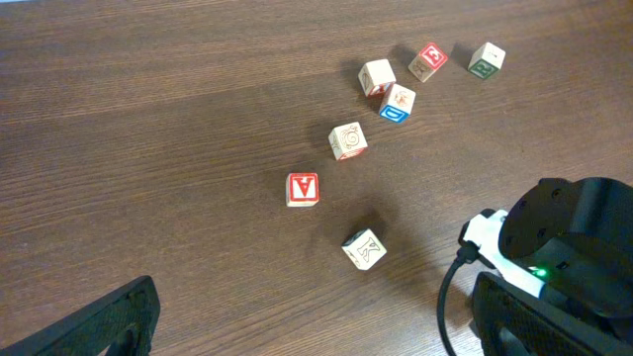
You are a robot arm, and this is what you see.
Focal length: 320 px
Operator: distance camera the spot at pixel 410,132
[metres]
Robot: Roughly 0.41 m from the viewpoint.
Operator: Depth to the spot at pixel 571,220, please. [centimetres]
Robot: Looks like 16 cm.
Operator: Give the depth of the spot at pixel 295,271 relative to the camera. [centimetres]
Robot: About 34 cm.
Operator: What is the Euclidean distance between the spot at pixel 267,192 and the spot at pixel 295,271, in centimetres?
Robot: It's about 9 cm.
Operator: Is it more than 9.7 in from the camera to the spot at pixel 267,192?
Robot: Yes
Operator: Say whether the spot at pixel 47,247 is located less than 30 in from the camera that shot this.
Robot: Yes
